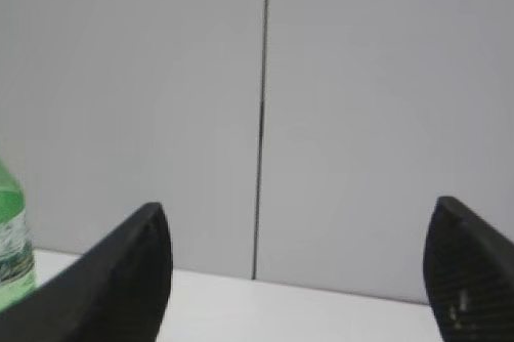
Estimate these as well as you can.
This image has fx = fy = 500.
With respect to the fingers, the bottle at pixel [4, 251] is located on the left.
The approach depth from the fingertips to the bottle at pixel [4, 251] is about 24 centimeters.
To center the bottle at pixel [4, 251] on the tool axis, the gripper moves 23 centimeters left and 18 centimeters down.
